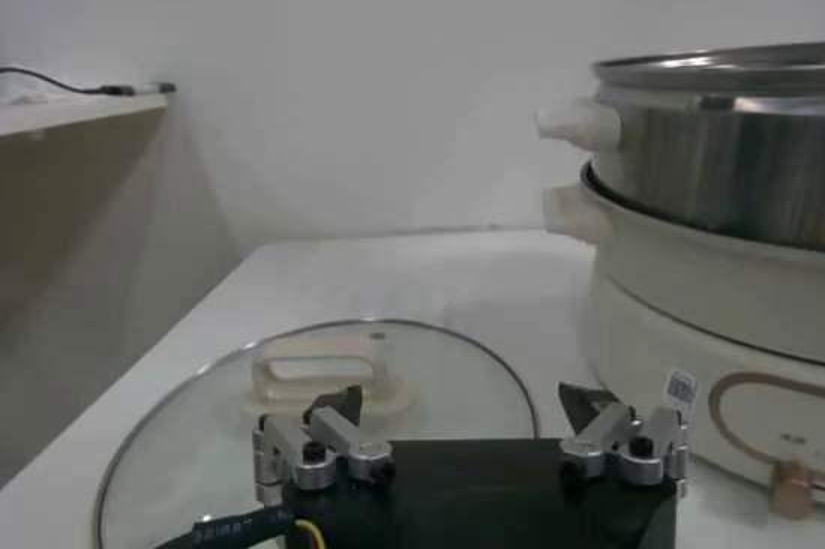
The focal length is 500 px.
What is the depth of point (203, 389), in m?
0.404
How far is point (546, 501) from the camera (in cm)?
14.0
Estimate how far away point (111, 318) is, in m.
0.815
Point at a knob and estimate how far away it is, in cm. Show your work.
Position in the image: (791, 486)
Endpoints: (791, 462), (791, 519)
Size in pixels = 519 − 462 = 57 px
Actual size ≈ 2.8 cm
Depth = focal length × actual size / size in pixels = 500 × 2.8 / 57 = 24.6 cm
